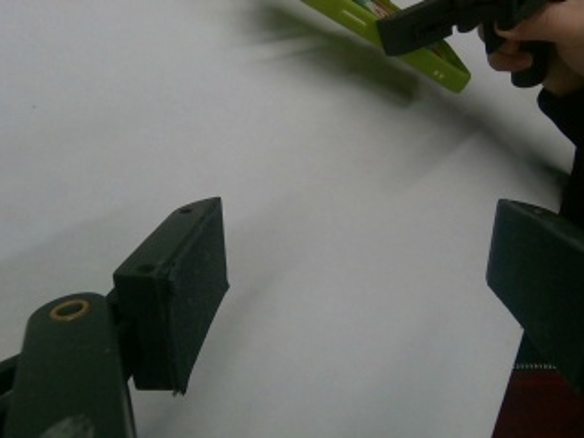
Between the point at (371, 114) and the point at (364, 342), the nearer to the camera turns out to be the point at (364, 342).
Between the point at (318, 327) and the point at (249, 152), the nearer to the camera turns out to be the point at (318, 327).
Between the point at (378, 194) and the point at (325, 342), the nearer to the camera turns out to be the point at (325, 342).
From the viewpoint of this photo, the point at (360, 126) is 25 centimetres away.
The distance separating the point at (318, 327) and the point at (249, 152) is roughly 9 centimetres.
